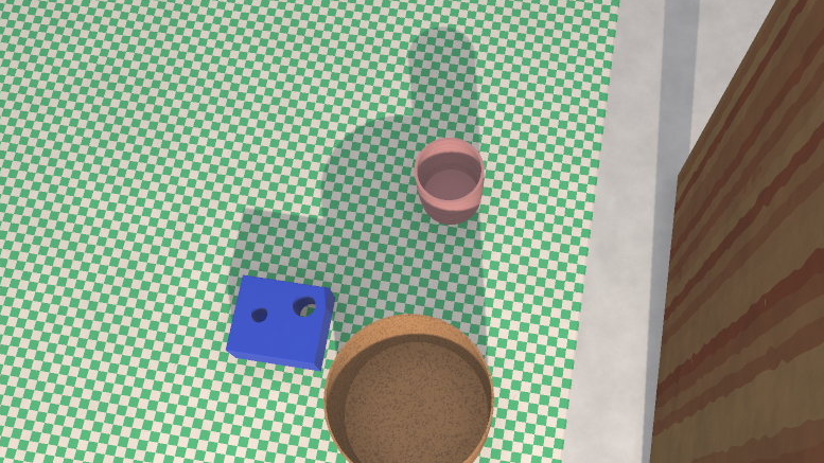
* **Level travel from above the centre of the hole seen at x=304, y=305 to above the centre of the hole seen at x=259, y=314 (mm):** 43
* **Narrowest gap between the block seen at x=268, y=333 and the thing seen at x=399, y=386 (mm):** 31
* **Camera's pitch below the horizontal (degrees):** 72
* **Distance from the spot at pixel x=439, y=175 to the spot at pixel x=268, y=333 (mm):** 239
